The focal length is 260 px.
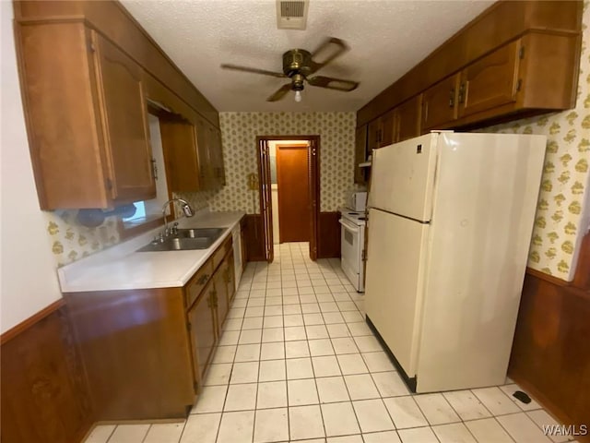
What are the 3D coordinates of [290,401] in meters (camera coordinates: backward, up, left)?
(-1.65, -1.15, 0.03)

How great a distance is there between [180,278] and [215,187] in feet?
7.29

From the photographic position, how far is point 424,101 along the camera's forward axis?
2.14 m

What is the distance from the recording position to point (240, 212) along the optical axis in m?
3.91

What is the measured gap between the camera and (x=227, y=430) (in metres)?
1.47

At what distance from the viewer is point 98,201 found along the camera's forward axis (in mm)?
1214

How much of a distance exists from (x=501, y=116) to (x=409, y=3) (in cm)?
88

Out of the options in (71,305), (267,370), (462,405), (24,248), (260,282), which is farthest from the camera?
(260,282)

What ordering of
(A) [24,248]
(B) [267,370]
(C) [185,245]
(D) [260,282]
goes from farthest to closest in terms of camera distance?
(D) [260,282], (C) [185,245], (B) [267,370], (A) [24,248]

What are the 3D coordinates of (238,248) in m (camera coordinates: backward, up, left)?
(-3.32, -0.35, 0.74)

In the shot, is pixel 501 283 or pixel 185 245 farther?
pixel 185 245

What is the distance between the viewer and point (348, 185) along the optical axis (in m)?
4.06

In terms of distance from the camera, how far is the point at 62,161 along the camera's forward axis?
1193 millimetres

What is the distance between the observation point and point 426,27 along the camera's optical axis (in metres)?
1.60

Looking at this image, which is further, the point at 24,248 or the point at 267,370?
the point at 267,370

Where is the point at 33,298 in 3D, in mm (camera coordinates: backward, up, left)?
(-1169, -351, 1193)

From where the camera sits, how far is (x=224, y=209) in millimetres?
4004

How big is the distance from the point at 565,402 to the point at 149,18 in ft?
10.5

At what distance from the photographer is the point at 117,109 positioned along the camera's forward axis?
51.6 inches

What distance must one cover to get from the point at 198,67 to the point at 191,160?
85 centimetres

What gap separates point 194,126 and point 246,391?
7.72 feet

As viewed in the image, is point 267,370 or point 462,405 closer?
point 462,405

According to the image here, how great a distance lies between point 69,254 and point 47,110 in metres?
0.72
